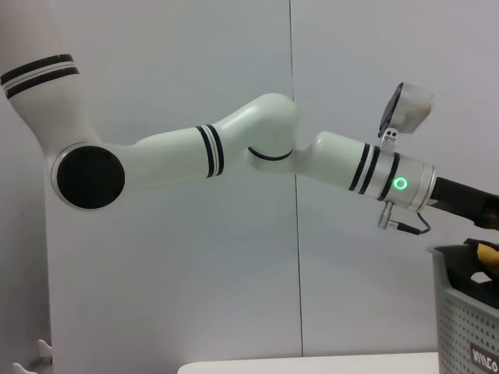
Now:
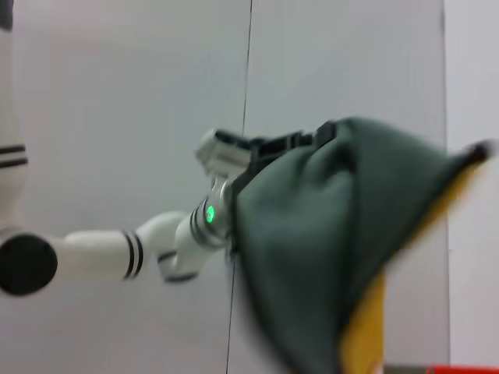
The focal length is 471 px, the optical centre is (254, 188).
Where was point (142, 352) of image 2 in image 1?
[213, 258]
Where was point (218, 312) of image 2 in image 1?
[282, 215]
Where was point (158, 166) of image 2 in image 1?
[203, 74]
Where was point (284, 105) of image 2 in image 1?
out of view
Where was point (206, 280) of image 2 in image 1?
[266, 186]
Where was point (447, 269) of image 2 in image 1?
out of view
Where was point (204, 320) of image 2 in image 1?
[269, 224]
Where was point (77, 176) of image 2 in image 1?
[125, 94]
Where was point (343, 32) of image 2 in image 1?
out of view
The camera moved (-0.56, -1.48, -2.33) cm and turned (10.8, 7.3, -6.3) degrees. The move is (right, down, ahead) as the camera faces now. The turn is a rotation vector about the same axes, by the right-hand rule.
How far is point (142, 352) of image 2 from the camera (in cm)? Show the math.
In image 1: (213, 258)
Lens distortion: small
With the camera's turn undone = (213, 258) rotated by (-10.8, -7.3, 6.3) degrees = (135, 346)
Parallax in x = 135 − 142 = -7 px, too small to triangulate
Depth ≈ 72.8 cm
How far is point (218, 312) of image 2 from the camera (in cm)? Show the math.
In image 1: (282, 215)
Lens distortion: small
With the camera's turn undone = (282, 215) rotated by (-10.8, -7.3, 6.3) degrees = (214, 306)
Parallax in y = 306 − 312 = -6 px, too small to triangulate
Depth ≈ 76.2 cm
